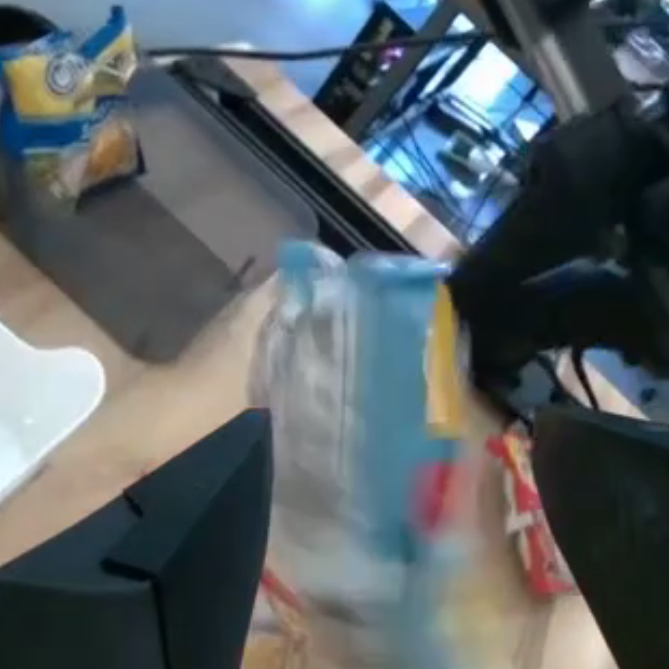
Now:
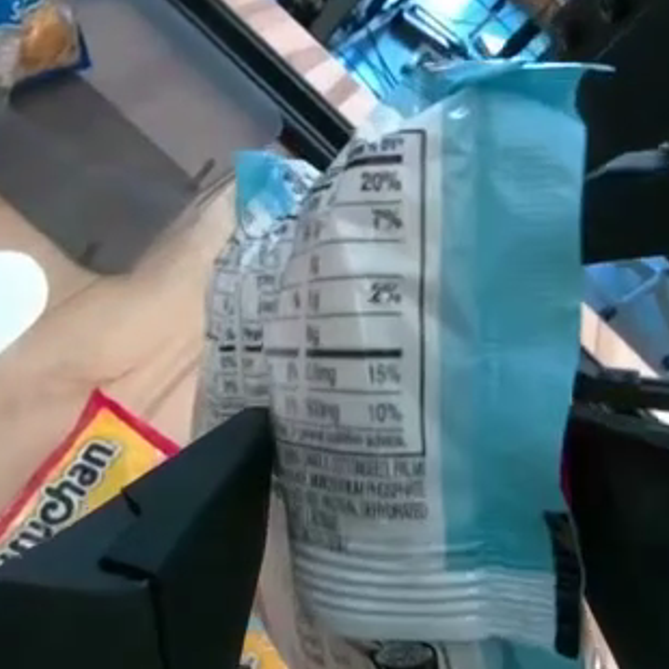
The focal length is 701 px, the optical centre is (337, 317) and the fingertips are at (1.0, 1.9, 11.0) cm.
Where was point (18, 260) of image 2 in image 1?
[80, 356]
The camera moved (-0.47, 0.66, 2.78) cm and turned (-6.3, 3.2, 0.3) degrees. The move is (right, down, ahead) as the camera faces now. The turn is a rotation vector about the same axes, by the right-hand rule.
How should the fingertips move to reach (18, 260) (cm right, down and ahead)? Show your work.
In image 1: (80, 356)
Lens distortion: small, but the shift is too small to rely on once the turn is undone
Estimated depth ≈ 27.0 cm
Right of the camera = (x − centre x) × depth ÷ focal length = (18 − 337) × 27.0 ÷ 701 = -12.3 cm
Down from the camera = (y − centre y) × depth ÷ focal length = (260 − 317) × 27.0 ÷ 701 = -2.2 cm
Offset = (right, down, depth) − fingertips = (-12.3, -2.2, 27.0) − (1.0, 1.9, 11.0) = (-13.3, -4.1, 16.0) cm
Would the fingertips close on that exact spot? no
